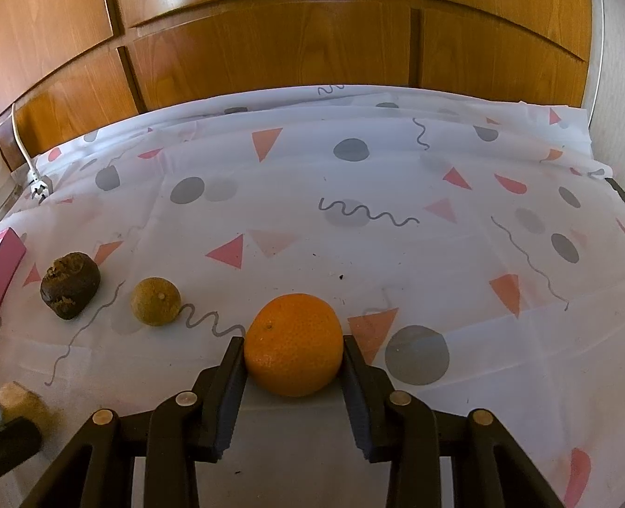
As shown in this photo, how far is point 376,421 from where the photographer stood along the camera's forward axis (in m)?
0.07

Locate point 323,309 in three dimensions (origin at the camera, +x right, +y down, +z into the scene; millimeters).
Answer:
(4, 21, 107)

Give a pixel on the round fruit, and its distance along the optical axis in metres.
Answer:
(156, 301), 0.122 metres

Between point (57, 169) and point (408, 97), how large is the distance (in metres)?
0.52

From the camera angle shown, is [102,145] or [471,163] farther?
[102,145]

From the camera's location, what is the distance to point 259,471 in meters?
0.08

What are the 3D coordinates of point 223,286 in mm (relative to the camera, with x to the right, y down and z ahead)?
(-48, 18, 150)

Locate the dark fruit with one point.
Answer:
[70,285]

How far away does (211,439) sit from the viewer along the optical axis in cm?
6.0

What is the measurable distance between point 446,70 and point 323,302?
38.5cm

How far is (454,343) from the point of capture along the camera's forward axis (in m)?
0.12

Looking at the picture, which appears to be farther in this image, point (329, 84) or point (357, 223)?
point (329, 84)

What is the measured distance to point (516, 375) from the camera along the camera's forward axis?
0.334 feet

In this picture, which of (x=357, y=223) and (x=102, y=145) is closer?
(x=357, y=223)

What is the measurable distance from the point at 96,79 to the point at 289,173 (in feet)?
1.16

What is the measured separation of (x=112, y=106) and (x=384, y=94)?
38.5 cm

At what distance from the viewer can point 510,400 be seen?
9.4 centimetres

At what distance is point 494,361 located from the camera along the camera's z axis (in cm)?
10.9

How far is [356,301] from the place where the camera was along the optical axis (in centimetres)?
13.9

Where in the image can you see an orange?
(293, 343)
